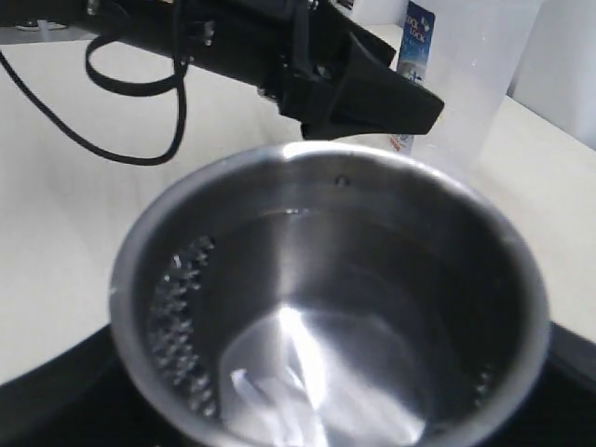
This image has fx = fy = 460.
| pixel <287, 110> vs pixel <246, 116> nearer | pixel <287, 110> |
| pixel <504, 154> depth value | 396 millimetres |
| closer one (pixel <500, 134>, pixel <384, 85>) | pixel <384, 85> |
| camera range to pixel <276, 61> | 239 millimetres |
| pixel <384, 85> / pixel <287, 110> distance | 52 millimetres |
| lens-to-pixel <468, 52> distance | 282 millimetres |
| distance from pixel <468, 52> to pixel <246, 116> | 200 millimetres |
